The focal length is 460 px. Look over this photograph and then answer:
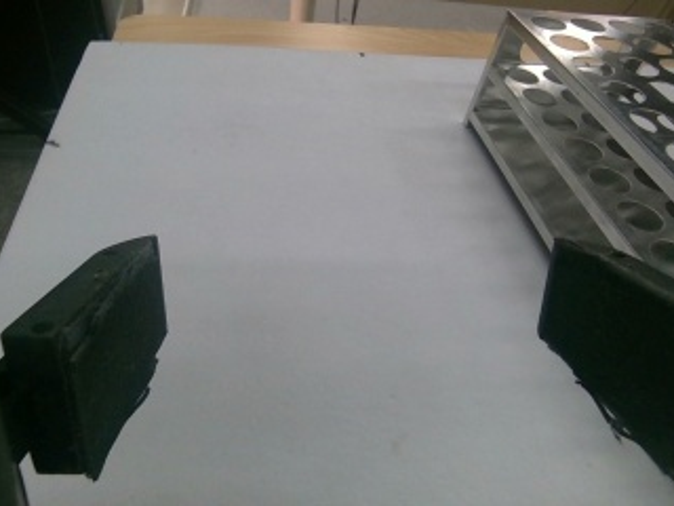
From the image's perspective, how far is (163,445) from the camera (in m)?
0.15

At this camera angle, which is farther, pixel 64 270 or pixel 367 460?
pixel 64 270

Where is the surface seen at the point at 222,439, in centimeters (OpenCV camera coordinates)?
(-3.9, 6.3, 15.3)

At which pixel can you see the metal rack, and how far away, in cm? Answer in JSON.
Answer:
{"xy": [637, 135], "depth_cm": 18.2}

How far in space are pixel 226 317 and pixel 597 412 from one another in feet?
0.49

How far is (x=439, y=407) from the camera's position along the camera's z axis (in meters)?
0.17

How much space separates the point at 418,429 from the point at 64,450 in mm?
128

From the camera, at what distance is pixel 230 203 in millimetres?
229

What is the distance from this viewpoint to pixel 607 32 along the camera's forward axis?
0.25 meters

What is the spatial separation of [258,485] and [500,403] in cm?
9.6

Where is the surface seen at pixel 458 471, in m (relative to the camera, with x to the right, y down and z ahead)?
(0.041, 0.075, 0.160)

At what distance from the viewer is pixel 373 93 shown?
32.3 cm

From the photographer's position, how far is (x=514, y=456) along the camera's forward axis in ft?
0.55

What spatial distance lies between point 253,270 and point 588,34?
21.2cm

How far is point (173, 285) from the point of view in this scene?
7.50 inches

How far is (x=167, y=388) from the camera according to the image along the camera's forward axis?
0.527 feet

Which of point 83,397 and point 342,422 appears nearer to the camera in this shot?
point 83,397
